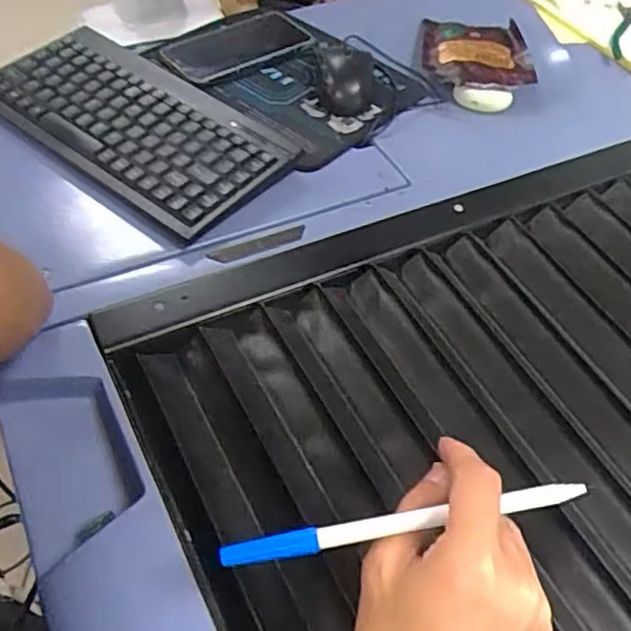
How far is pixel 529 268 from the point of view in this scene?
553 millimetres

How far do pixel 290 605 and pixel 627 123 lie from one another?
59.5 centimetres

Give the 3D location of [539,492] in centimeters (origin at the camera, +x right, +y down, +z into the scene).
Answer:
(10.4, 8.2, 30.8)

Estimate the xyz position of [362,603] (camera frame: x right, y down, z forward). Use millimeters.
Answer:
(21, 130, 299)

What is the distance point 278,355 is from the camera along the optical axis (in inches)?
18.78

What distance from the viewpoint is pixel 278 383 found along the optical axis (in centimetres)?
47.0

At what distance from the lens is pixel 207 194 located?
0.531 m

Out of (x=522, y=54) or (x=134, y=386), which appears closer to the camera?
(x=134, y=386)

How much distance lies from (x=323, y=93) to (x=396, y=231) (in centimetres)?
18.9

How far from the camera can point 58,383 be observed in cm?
44.5

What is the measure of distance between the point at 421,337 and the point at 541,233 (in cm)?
16.4

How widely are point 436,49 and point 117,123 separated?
39.0 cm

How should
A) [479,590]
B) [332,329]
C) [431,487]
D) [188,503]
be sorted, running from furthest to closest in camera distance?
[332,329] → [188,503] → [431,487] → [479,590]

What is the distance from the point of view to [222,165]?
556 mm

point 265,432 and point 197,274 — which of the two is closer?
point 265,432

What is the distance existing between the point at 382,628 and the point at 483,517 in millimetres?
65

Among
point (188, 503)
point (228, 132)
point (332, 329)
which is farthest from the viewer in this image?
point (228, 132)

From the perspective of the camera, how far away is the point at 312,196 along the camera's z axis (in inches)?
22.69

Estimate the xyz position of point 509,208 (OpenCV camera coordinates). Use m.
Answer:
(0.176, -0.097, 0.598)

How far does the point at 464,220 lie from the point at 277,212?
168 mm

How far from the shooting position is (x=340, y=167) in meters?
0.608

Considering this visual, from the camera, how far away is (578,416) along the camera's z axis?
1.539 ft

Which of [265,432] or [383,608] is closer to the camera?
[383,608]
